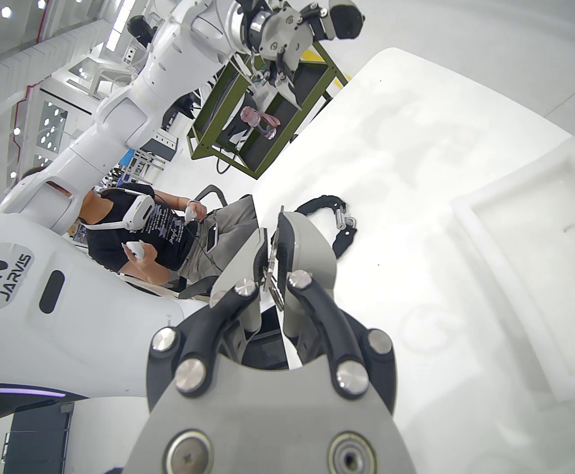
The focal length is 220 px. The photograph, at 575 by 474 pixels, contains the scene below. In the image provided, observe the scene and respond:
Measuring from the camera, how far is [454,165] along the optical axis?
0.343 m

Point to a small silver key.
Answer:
(272, 264)

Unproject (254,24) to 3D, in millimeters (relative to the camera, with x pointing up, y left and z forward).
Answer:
(303, 33, 299)

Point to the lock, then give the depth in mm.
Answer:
(338, 219), 449 mm

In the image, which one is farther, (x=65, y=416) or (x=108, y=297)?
(x=65, y=416)

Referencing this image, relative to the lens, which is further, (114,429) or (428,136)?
(114,429)

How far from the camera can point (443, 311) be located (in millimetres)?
295

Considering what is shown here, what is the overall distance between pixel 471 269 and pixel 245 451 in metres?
0.374

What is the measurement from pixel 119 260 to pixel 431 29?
2.012 metres

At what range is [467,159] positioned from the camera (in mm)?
331

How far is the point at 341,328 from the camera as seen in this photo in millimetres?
69

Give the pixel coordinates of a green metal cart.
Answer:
(253,134)

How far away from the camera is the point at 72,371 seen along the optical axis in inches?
11.38

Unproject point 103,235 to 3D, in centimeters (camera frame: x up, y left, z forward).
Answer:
(-2.5, 66.0, 79.9)

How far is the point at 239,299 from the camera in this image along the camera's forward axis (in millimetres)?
82

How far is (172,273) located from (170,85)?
2.695ft

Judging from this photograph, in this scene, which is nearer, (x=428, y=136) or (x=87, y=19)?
(x=428, y=136)

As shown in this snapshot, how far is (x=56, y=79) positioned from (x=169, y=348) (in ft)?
22.155

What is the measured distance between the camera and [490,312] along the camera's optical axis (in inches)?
10.10

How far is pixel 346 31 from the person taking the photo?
10.63 inches
